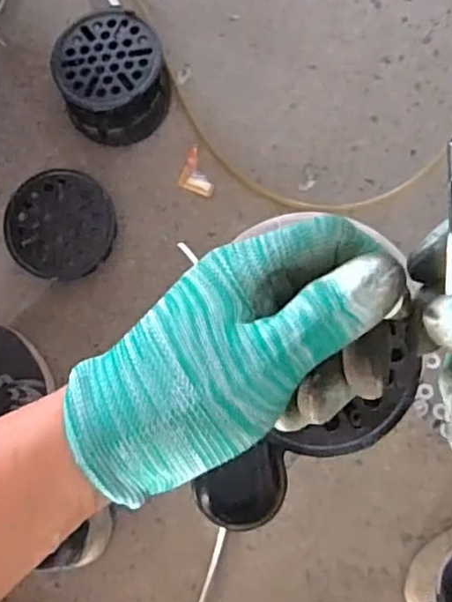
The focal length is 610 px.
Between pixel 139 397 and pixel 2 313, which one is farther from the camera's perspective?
pixel 2 313

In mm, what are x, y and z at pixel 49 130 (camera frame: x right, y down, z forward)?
(-226, -219, 763)

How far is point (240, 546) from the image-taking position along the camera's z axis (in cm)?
71.4

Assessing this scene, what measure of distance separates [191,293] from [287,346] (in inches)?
1.68

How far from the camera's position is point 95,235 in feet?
2.371

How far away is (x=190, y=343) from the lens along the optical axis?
8.77 inches

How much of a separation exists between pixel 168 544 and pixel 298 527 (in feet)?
0.495

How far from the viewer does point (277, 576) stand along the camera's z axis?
710 millimetres

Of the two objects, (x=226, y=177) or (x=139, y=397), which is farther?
(x=226, y=177)

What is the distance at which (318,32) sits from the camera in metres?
0.752

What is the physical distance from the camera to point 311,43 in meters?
0.751

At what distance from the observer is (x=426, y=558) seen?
2.254 feet

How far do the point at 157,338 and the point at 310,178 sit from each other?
55.5 centimetres

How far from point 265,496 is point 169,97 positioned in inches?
19.99

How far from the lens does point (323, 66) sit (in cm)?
74.6

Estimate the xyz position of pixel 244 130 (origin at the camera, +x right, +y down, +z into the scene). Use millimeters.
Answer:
(23, -213, 755)

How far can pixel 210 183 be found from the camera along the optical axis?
74.9cm

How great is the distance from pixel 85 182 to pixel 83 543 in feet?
1.326

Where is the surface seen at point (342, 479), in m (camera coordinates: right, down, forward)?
(0.133, 0.205, 0.716)

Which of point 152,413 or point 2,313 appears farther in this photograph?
point 2,313

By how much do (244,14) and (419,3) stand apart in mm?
218
